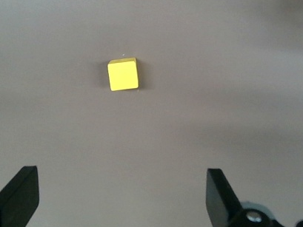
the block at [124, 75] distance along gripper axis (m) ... 0.35
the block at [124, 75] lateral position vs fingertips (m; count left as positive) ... +0.02
